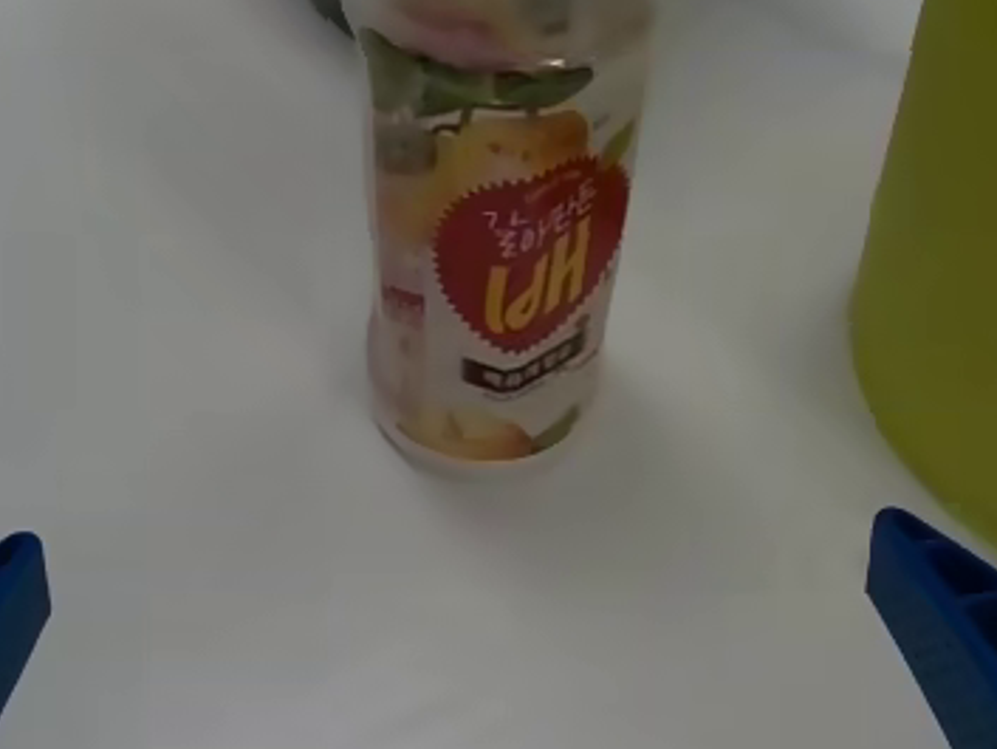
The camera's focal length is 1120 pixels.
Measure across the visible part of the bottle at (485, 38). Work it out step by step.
True size ~ 5.9 cm
Endpoints: (357, 38), (648, 38)
Apparent size = 648 - 357 = 291 px
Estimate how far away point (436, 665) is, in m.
0.269
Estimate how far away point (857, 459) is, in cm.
31.9
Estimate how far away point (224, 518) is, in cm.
29.5
